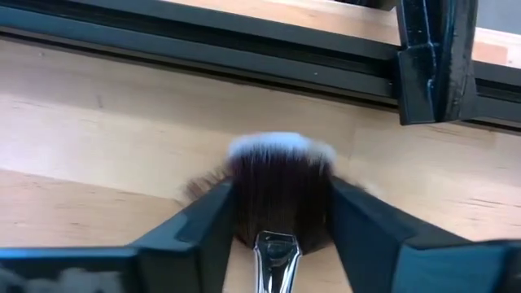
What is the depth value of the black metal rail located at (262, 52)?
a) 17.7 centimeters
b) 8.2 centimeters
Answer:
b)
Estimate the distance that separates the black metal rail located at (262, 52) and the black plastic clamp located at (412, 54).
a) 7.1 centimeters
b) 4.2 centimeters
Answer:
b)
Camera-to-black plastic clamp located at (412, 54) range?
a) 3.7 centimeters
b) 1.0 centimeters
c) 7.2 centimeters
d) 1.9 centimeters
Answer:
c)
